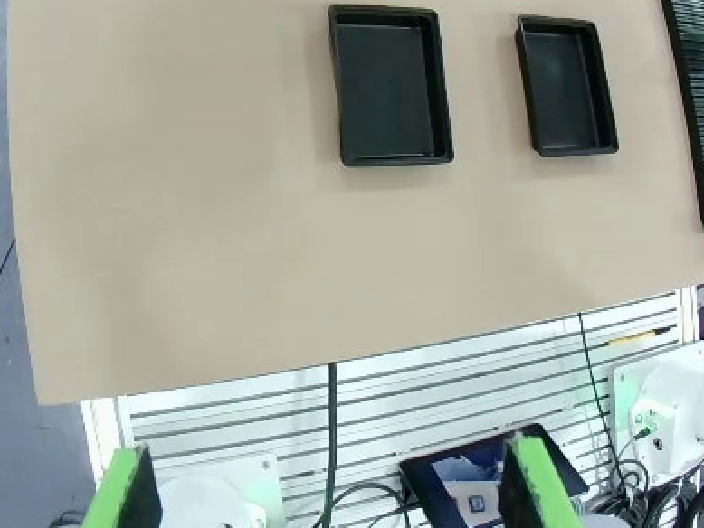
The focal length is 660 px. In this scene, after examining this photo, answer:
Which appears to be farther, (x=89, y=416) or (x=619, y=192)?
(x=619, y=192)

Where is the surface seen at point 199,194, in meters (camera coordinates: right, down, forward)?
(-0.162, -0.074, 0.680)

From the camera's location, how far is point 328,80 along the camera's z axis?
73.0 centimetres

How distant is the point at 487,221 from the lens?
0.800m

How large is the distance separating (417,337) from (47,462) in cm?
111.3

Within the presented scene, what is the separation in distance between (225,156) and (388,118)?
7.81 inches

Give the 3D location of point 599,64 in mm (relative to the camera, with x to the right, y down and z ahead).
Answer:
(348, -278, 837)

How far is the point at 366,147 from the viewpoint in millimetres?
745

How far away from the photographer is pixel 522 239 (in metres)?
0.817

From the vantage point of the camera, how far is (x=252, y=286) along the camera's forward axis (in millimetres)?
699

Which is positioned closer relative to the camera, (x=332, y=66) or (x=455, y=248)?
(x=332, y=66)

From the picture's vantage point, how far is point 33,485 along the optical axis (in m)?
1.400

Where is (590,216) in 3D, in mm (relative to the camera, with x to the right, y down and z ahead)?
(330, -65, 858)

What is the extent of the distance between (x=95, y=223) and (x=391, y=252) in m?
0.334

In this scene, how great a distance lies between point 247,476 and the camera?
82.1 cm

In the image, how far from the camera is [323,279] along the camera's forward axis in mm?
727

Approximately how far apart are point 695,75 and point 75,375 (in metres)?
0.981

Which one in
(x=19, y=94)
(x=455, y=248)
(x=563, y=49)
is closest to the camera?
(x=19, y=94)

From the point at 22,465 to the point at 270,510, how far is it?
904mm

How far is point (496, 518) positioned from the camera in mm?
826

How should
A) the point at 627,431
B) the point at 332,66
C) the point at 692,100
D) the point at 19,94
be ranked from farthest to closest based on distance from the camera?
the point at 627,431 > the point at 692,100 > the point at 332,66 > the point at 19,94

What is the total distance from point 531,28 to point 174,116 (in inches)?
19.01

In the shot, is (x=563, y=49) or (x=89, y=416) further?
(x=563, y=49)
